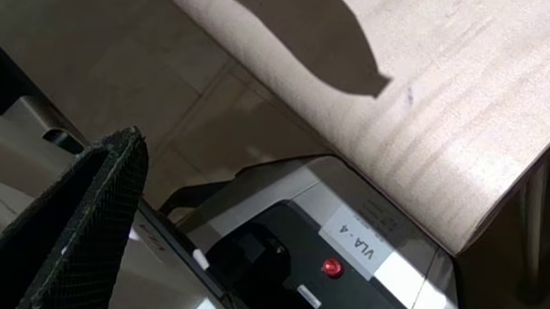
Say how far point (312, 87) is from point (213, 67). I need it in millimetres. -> Best guess: 1019 millimetres.
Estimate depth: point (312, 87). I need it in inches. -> Depth: 13 inches.
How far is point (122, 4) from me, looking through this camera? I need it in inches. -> I'd estimate 59 inches.
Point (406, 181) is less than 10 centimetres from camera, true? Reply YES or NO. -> NO.
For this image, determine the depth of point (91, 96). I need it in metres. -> Depth: 1.46 metres.
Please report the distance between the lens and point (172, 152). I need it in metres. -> Looks like 1.31 metres.
